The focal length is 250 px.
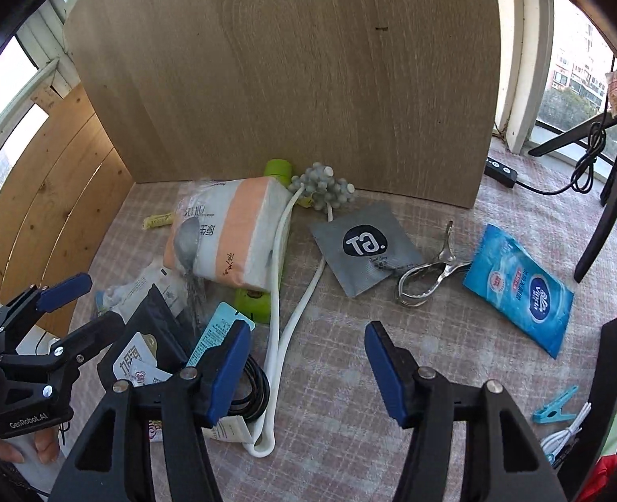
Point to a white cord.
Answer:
[566, 430]

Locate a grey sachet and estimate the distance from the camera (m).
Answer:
(364, 247), 0.217 m

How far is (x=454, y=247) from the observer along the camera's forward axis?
0.644 ft

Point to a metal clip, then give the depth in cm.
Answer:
(426, 278), 18.9 cm

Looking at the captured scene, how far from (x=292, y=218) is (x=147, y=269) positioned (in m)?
0.203

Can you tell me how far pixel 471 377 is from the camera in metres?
0.143

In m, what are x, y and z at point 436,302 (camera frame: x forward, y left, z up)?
(0.180, -0.105, -0.041)

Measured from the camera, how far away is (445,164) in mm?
185

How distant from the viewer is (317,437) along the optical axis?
152 mm

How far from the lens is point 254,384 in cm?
17.6

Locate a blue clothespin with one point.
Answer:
(554, 406)

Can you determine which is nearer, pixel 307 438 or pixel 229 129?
pixel 307 438

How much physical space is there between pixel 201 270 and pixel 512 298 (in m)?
0.269

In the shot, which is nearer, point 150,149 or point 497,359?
point 497,359

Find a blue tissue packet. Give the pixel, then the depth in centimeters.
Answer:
(518, 290), 15.1 centimeters

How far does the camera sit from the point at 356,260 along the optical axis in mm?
213

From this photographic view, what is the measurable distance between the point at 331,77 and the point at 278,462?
12.64 inches

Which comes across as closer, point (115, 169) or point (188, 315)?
point (188, 315)

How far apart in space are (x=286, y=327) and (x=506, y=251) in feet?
0.672

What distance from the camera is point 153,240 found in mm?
311

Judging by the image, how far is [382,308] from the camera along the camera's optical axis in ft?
0.625

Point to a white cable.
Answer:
[275, 314]

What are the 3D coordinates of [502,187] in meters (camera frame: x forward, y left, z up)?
(0.207, -0.217, 0.073)
